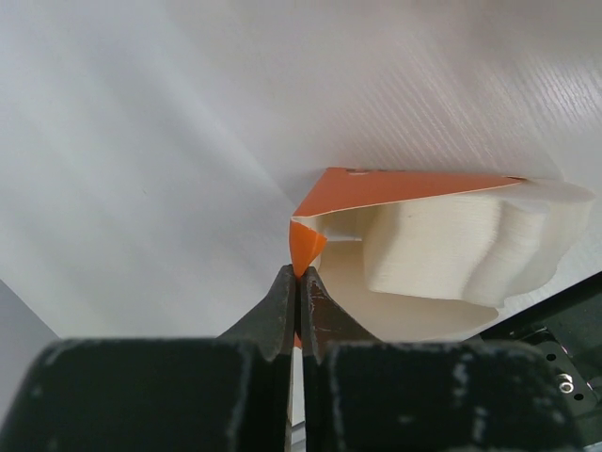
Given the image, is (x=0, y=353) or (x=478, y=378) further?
(x=0, y=353)

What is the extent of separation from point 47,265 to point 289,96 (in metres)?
0.26

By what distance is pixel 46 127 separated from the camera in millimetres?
273

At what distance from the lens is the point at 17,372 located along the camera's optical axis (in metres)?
0.35

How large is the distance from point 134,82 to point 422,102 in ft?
0.63

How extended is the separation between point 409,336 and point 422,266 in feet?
0.47

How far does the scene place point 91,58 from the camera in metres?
0.25

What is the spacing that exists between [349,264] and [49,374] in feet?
0.76

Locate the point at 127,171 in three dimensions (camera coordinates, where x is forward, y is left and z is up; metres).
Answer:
(0.275, 0.133, 0.043)

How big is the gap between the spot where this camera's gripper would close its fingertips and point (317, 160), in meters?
0.12

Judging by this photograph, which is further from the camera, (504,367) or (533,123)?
(533,123)

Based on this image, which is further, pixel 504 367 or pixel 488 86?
pixel 488 86

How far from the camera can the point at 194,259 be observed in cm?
29.1

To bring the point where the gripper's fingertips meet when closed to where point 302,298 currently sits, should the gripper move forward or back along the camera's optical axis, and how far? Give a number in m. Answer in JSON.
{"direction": "back", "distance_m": 0.039}

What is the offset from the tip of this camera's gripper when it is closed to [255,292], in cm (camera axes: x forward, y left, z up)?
(14.3, 3.7, -3.3)

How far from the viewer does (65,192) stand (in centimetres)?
29.0

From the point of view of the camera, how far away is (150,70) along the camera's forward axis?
0.809ft

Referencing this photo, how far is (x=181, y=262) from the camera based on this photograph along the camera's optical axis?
0.29m

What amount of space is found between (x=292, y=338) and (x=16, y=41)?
307 mm

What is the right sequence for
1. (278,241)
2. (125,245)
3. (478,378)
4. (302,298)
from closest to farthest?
(478,378), (302,298), (278,241), (125,245)

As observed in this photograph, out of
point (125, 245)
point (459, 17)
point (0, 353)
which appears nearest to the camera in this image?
point (459, 17)

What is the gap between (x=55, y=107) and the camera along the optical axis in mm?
267

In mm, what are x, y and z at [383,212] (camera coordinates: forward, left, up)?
(147, -32, 7)

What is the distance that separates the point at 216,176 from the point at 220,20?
0.10 m

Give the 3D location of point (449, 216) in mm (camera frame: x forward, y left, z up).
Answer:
(138, -54, 5)

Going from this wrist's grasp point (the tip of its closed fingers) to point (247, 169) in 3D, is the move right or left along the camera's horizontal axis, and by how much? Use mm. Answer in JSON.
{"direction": "left", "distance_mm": 38}

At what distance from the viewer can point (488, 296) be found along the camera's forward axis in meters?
0.15
